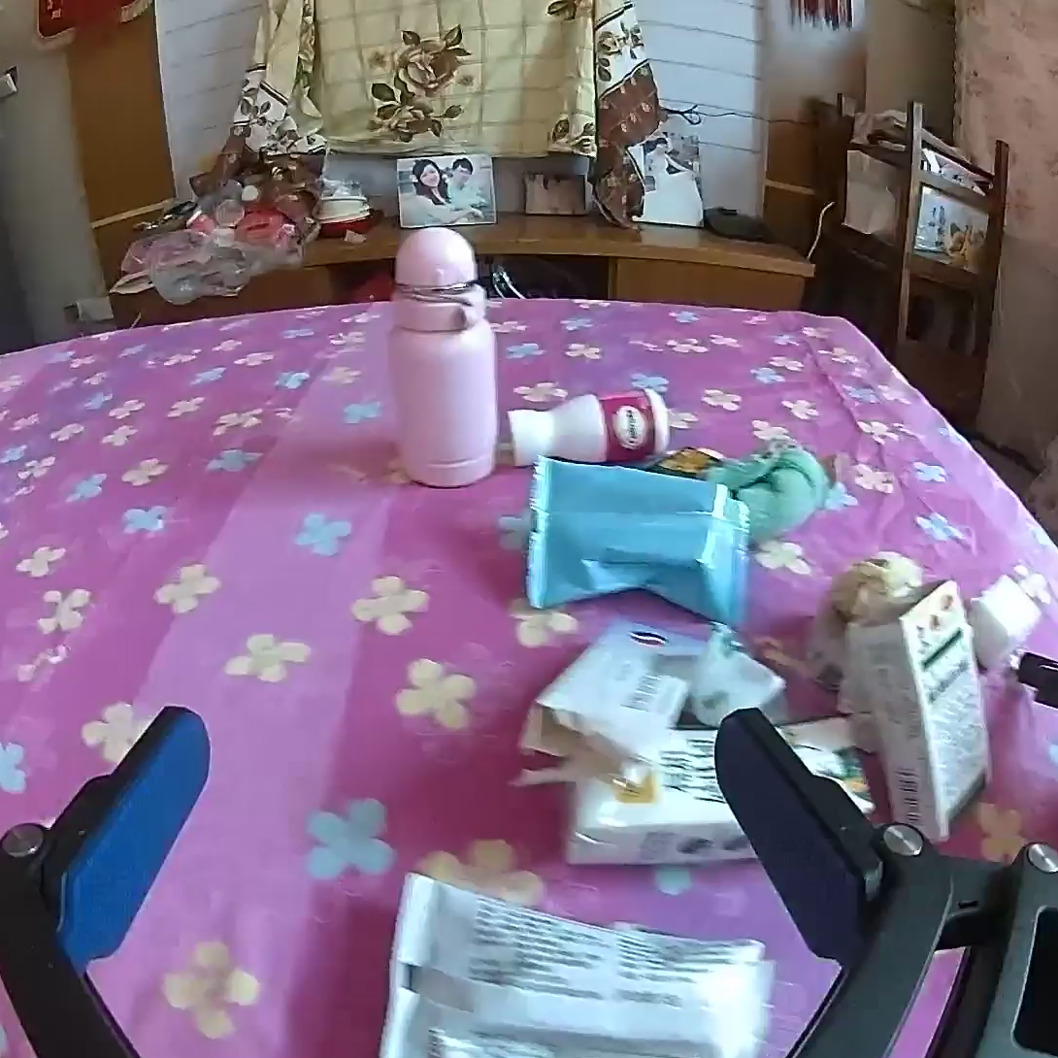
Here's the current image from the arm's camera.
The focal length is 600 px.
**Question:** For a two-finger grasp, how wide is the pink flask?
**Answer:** 6.6 centimeters

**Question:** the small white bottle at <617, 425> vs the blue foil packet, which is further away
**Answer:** the small white bottle

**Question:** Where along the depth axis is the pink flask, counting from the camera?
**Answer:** 34.3 centimeters

